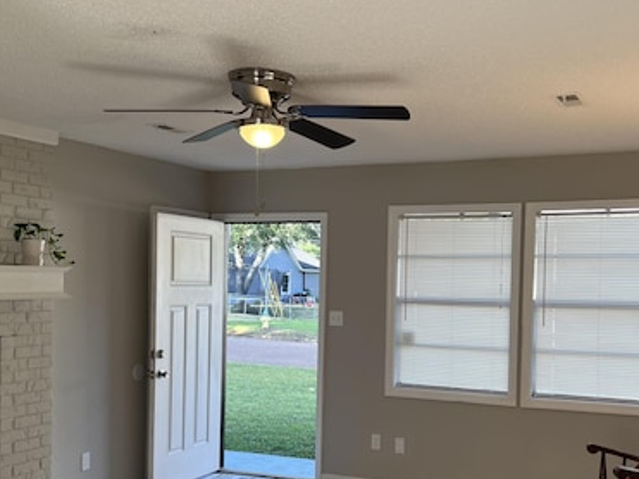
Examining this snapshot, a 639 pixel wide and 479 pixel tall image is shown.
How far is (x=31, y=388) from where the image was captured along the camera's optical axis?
4.91 m

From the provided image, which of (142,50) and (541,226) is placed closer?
(142,50)

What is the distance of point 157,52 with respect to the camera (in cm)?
327

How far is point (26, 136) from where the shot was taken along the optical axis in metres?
4.98

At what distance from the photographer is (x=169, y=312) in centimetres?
593

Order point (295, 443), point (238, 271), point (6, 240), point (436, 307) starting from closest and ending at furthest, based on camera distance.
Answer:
point (6, 240) → point (436, 307) → point (295, 443) → point (238, 271)

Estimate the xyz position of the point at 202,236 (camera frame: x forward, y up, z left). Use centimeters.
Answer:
(629, 1, 89)

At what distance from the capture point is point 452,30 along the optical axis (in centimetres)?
286

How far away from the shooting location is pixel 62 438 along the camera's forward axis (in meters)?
5.20

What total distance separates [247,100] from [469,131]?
1731 millimetres

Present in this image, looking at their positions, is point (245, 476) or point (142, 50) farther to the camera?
point (245, 476)

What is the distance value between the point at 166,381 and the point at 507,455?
2479 mm

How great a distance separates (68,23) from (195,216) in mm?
3614

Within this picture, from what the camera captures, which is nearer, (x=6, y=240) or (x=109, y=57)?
(x=109, y=57)

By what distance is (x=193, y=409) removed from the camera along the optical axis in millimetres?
6172

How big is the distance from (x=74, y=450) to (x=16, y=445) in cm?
56

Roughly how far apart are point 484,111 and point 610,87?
2.31ft

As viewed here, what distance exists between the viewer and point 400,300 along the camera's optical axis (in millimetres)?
5983

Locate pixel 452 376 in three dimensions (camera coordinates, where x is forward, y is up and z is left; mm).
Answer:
(5779, -986, -957)

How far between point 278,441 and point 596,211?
14.2 feet

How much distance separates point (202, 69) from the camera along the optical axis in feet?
11.5

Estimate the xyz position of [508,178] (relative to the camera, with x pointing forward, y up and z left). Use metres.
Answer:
(5.59, 0.42, -1.30)

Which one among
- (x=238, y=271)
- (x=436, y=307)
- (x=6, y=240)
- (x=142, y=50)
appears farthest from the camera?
(x=238, y=271)
